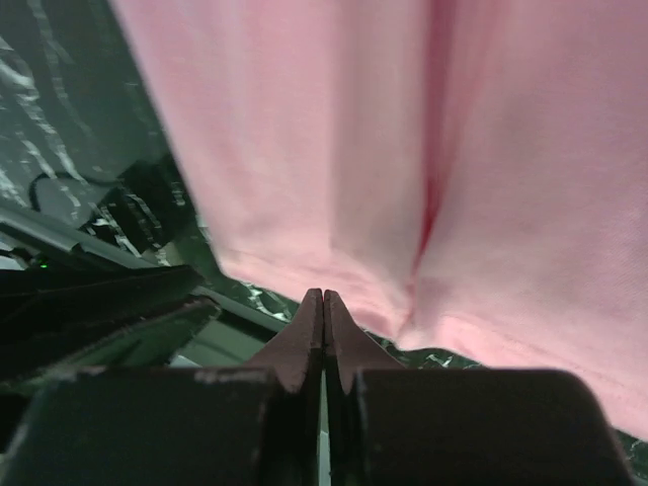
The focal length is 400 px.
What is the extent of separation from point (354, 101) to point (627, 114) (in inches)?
2.60

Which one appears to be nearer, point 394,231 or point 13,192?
point 394,231

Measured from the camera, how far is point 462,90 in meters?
0.098

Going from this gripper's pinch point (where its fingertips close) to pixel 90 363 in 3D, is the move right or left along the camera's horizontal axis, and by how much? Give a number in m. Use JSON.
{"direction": "left", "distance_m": 0.089}

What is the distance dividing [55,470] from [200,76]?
129 millimetres

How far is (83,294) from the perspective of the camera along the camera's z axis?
162 mm

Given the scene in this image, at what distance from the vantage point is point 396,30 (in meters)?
0.096

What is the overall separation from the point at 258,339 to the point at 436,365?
0.139 m

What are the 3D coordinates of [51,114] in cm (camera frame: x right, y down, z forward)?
(-14.7, -7.0, 20.8)

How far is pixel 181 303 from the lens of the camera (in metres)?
0.174

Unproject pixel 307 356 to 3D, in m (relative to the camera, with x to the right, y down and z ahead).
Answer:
(-0.004, 0.024, 0.085)

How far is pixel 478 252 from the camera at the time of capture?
122 millimetres

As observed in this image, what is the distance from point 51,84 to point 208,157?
0.099 m

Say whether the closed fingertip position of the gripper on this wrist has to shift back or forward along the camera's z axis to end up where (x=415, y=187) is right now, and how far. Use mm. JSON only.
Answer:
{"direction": "back", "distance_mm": 27}

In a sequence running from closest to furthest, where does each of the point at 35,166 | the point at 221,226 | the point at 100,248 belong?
the point at 221,226 < the point at 35,166 < the point at 100,248

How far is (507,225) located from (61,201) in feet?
1.006

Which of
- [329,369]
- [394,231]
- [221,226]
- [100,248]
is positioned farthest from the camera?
[100,248]

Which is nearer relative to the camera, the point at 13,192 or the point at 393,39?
the point at 393,39

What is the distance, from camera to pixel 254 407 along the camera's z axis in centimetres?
3.3

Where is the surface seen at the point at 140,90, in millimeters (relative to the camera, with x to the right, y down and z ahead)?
(-76, -64, 160)

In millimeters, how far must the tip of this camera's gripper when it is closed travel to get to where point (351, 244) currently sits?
24

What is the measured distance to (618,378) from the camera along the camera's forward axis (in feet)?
0.417

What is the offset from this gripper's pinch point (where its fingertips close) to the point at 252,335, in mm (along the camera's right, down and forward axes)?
(-53, 45, 139)

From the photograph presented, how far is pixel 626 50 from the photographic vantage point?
78 mm

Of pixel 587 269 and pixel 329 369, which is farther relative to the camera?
pixel 587 269

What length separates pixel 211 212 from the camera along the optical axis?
0.600ft

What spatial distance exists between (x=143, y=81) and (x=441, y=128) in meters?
0.118
